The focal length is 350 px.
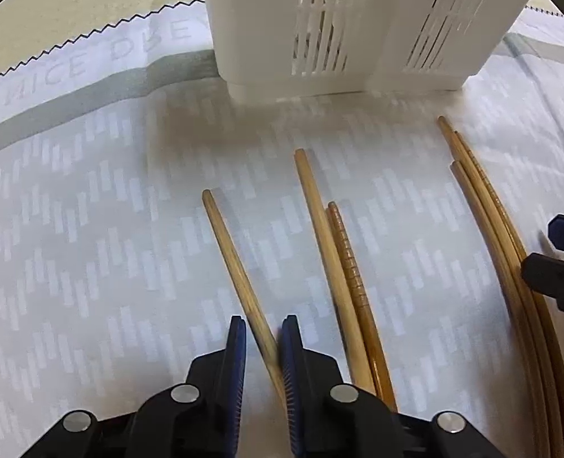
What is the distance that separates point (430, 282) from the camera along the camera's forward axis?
0.447ft

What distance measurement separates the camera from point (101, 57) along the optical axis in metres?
0.168

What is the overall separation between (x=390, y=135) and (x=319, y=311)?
89 mm

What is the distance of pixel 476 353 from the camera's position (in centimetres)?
12.8

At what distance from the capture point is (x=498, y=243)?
14.1cm

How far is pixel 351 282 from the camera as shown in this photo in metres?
0.135

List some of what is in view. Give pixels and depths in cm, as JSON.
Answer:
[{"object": "single chopstick", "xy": [230, 257], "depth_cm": 13.6}, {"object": "white patterned cloth", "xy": [38, 268], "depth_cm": 13.1}]

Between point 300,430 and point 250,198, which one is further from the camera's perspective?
point 250,198

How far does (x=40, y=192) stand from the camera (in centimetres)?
14.2

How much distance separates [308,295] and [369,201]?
0.159 ft

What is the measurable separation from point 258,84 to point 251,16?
4.1 cm

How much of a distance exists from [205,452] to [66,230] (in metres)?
0.121

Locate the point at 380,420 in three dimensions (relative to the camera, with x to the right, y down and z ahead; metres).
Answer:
(0.022, 0.042, 0.066)

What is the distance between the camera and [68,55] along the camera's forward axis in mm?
170

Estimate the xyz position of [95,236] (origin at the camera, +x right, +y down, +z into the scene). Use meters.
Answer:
(-0.081, 0.002, 0.136)

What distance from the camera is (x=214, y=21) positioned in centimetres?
10.9

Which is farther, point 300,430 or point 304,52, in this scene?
point 304,52

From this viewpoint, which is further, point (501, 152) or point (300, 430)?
point (501, 152)
